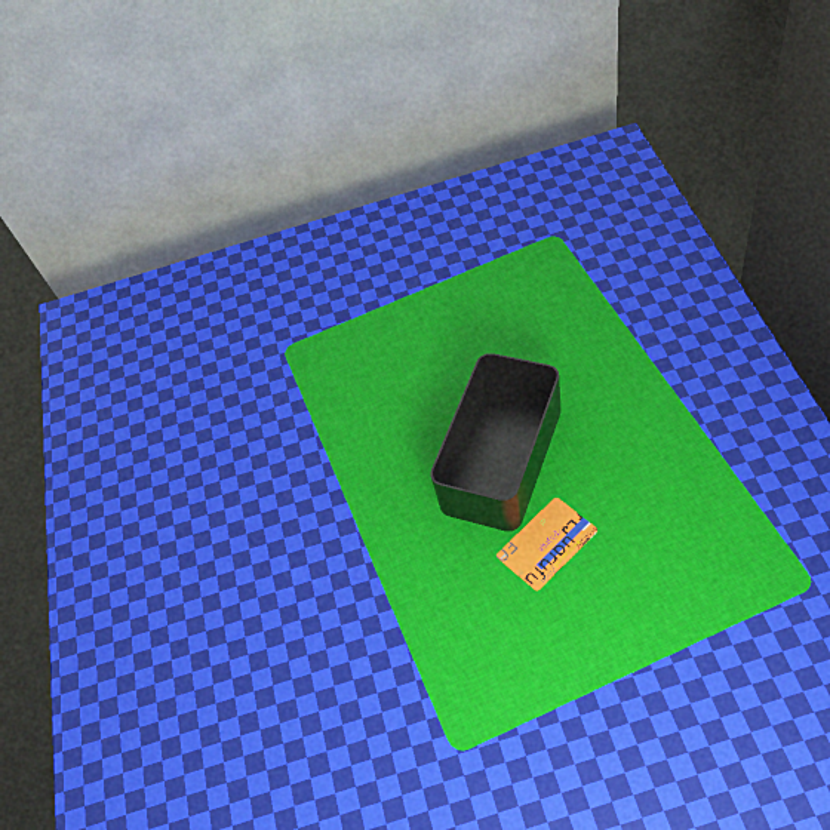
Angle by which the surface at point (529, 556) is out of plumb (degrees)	90
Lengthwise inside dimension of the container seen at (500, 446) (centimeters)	15.6
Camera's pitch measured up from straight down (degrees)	36
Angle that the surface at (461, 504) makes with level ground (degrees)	90
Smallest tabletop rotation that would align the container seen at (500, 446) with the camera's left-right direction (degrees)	69
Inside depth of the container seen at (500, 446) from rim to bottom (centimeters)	6.0
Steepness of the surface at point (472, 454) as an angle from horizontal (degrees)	1
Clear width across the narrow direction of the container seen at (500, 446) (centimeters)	8.2
